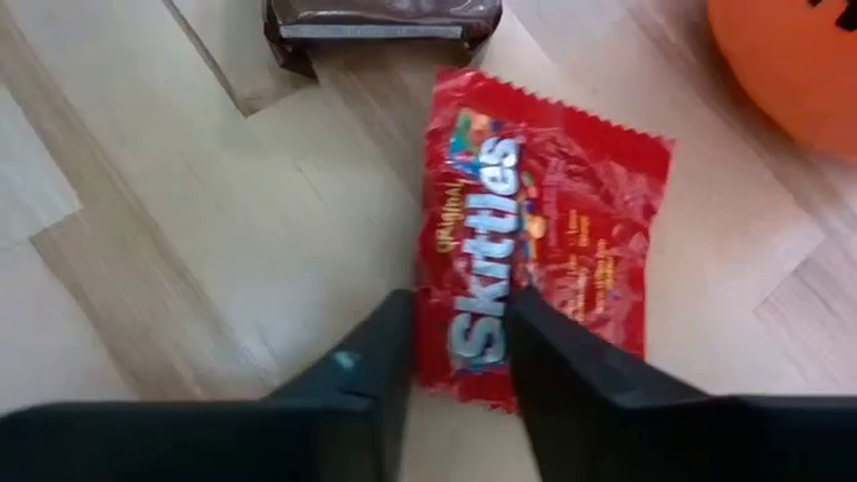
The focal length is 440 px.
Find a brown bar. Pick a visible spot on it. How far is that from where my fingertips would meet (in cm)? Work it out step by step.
Where the fingertips would meet: at (469, 312), depth ≈ 10.9 cm
Brown bar: at (382, 22), depth ≈ 10.7 cm
Forward = object depth - fingertip depth = 10.7 - 10.9 = -0.2 cm
Right of the fingertips ≈ -2.2 cm
Down from the fingertips ≈ -7.2 cm
Distance = √(forward² + right² + down²) = √((-0.2)² + (-2.2)² + (-7.2)²) = 7.5 cm
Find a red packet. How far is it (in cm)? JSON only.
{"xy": [542, 248], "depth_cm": 9.9}
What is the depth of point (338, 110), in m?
0.11
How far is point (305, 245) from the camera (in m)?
0.10
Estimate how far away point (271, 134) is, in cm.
10.8
